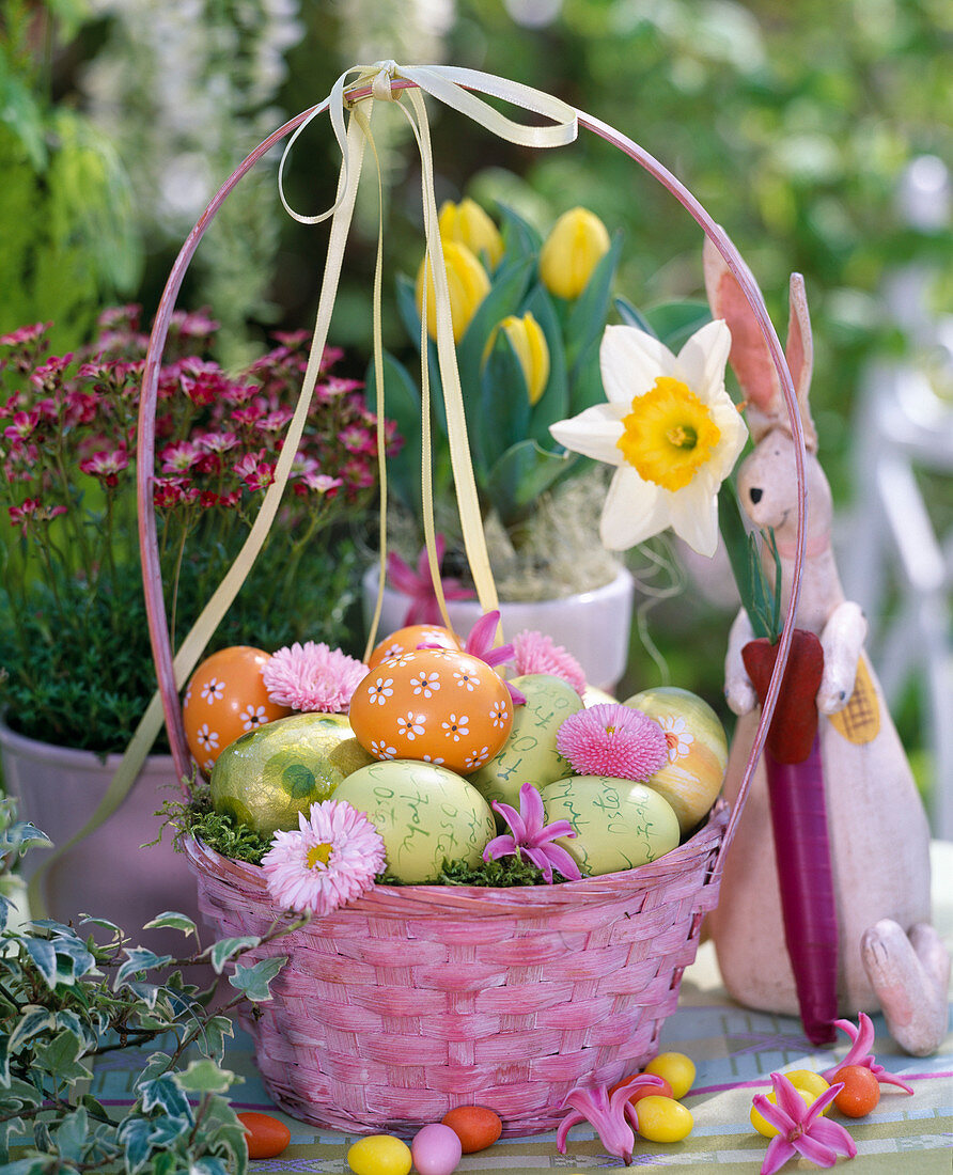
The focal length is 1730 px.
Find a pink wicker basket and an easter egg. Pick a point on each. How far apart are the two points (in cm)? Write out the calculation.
Pink wicker basket: pixel (463, 949), depth ≈ 59.6 cm
Easter egg: pixel (421, 815), depth ≈ 60.4 cm
Offset in the image plane ≈ 4.7 cm
Depth offset = 60.4 - 59.6 = 0.8 cm
Total distance = √(offset in the image plane² + depth offset²) = √(4.7² + 0.8²) = 4.8 cm
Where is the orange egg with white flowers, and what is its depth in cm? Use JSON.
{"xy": [433, 709], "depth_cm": 62.6}
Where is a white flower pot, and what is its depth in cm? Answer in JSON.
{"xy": [551, 617], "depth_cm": 79.4}
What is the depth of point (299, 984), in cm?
61.7
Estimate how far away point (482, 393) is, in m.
0.790
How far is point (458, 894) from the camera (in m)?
0.585
